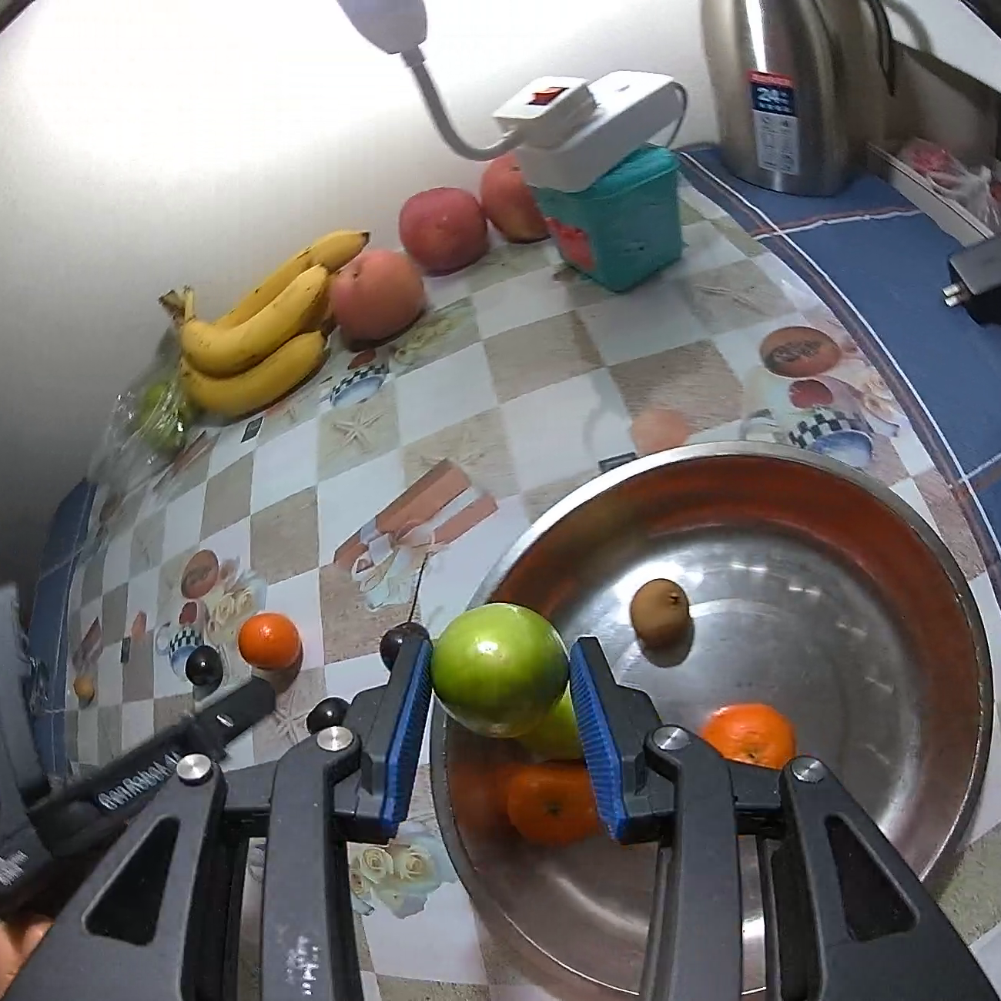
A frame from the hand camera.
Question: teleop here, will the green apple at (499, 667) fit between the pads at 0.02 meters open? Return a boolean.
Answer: False

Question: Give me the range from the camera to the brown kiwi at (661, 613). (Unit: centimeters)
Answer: 17.6 centimeters

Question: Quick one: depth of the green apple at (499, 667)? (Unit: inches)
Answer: 4.1 inches

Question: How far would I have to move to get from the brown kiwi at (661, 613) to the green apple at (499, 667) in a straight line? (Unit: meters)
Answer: 0.096 meters

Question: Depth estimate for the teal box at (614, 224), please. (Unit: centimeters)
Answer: 23.1 centimeters

